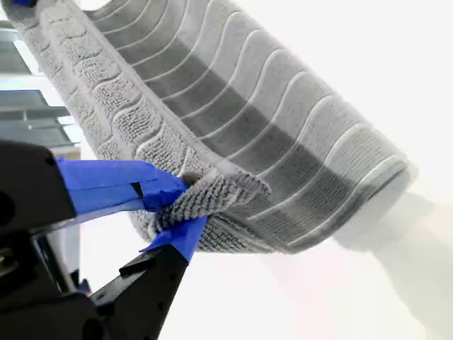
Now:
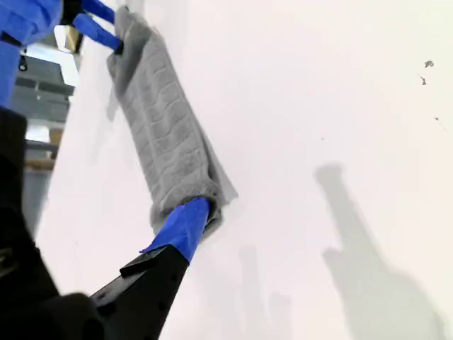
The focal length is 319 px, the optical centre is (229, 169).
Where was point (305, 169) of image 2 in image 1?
out of view
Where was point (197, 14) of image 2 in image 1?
out of view
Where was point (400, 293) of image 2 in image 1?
out of view
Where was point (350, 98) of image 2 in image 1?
out of view
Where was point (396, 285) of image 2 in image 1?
out of view
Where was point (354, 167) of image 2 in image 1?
out of view
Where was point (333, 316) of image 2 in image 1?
out of view
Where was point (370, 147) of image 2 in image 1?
out of view
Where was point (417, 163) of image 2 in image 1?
out of view
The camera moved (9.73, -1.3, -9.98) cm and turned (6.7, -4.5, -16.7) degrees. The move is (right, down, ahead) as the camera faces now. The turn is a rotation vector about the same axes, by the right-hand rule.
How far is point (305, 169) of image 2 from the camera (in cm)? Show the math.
Match in image 1: out of view, so can't triangulate
Depth ≈ 22.9 cm
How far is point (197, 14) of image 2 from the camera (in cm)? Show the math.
Match in image 1: out of view, so can't triangulate
Depth ≈ 36.8 cm
